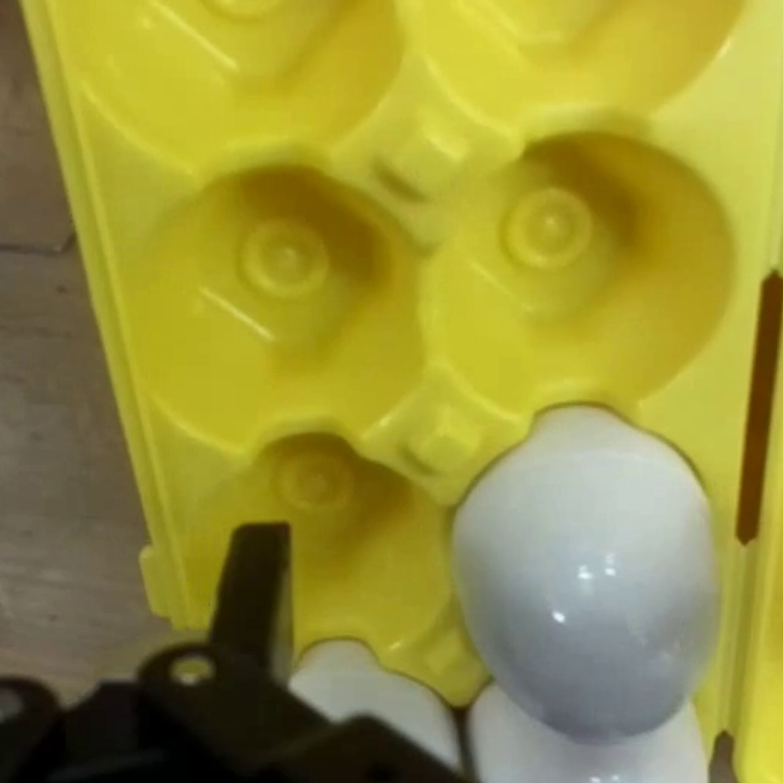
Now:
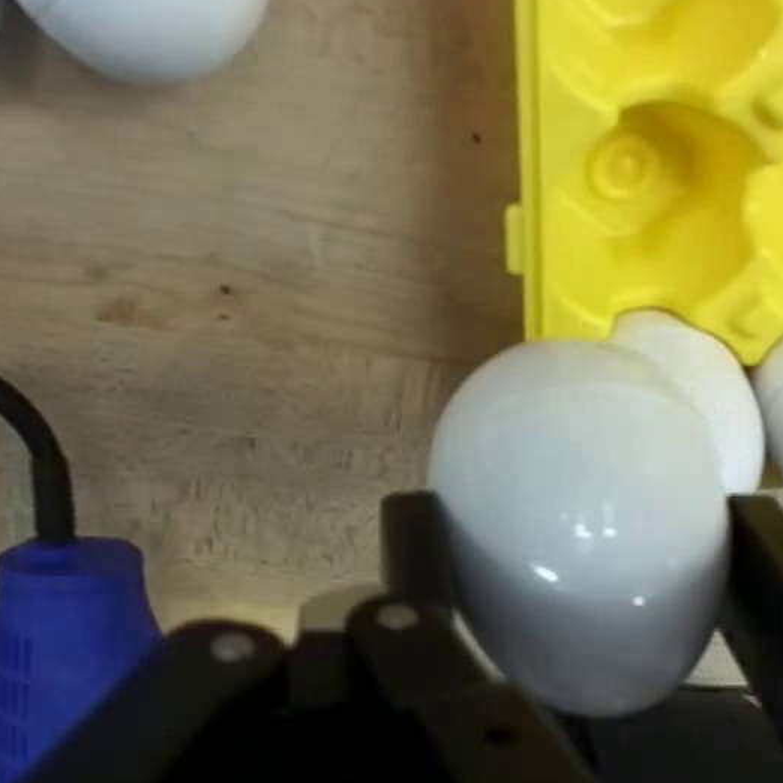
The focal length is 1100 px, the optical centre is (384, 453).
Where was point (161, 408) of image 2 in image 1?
out of view
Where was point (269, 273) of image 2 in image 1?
out of view
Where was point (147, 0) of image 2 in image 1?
out of view
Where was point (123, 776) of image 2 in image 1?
on the gripper
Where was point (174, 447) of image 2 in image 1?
out of view
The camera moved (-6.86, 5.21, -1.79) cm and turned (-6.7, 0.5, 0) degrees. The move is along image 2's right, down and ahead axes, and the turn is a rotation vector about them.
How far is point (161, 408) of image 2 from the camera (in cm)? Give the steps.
In image 1: out of view, so can't triangulate
Depth by eye ~ 28.3 cm
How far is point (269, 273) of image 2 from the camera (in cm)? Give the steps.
In image 1: out of view, so can't triangulate
Depth by eye ~ 26.1 cm
